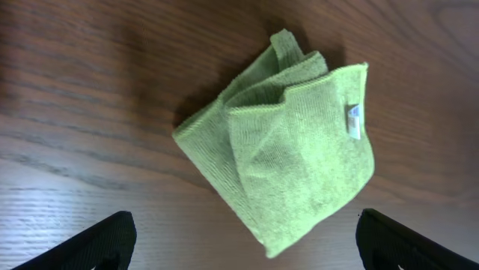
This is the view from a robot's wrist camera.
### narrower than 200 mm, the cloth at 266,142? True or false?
true

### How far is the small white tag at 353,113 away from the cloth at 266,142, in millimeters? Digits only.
85

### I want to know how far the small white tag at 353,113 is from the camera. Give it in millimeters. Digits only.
207

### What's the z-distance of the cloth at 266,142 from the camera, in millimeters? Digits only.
181

